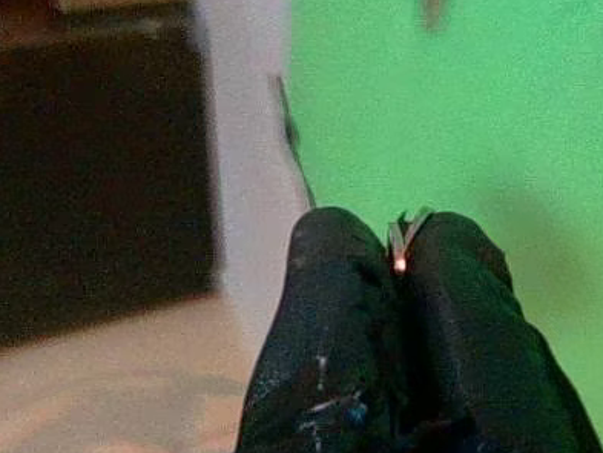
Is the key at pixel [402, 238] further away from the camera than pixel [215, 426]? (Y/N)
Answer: N
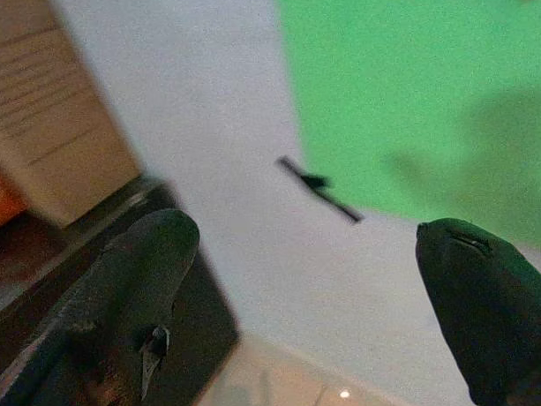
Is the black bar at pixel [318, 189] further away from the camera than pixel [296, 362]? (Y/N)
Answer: N
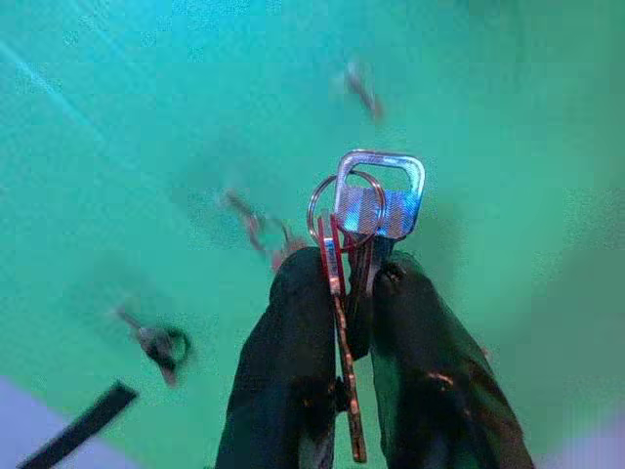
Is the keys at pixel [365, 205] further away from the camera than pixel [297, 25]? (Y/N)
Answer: N
